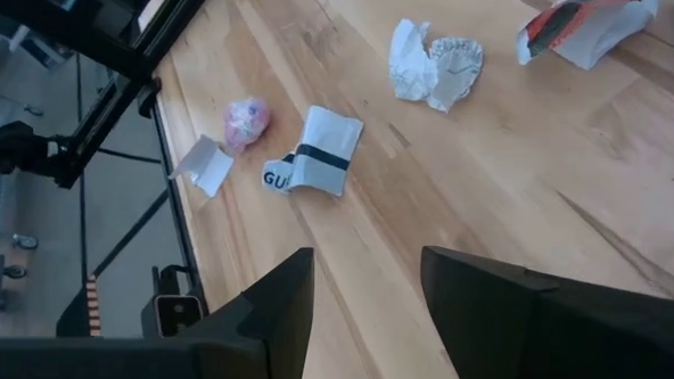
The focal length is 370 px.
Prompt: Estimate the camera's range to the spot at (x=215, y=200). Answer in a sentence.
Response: It's about 15.5 inches away.

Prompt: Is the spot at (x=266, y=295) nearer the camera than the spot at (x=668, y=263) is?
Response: Yes

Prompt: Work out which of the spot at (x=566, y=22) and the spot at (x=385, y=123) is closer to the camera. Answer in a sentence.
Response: The spot at (x=566, y=22) is closer.

